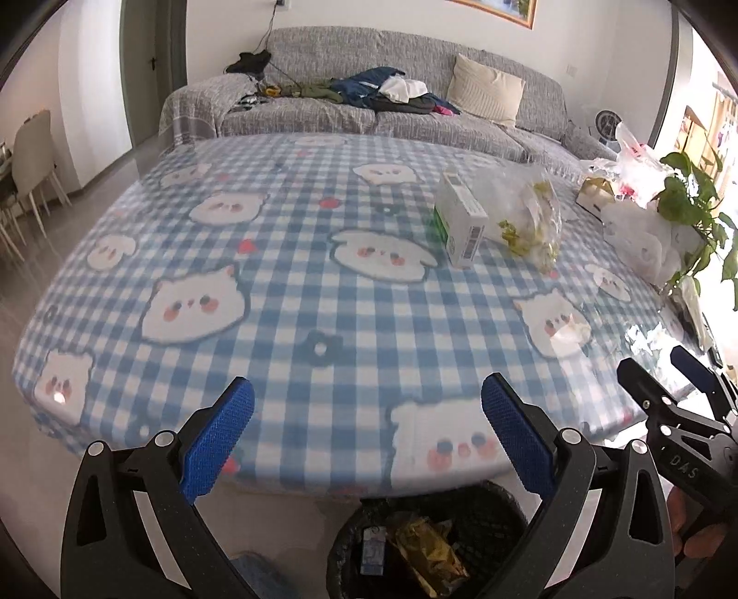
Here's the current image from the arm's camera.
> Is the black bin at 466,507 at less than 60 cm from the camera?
Yes.
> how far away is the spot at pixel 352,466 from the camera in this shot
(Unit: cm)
15 cm.
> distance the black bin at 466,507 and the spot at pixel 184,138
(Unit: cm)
145 cm.
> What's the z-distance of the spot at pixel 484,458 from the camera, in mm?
154 mm.
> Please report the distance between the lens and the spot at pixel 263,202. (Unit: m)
0.32 m.
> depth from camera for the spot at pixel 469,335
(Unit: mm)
219 mm.
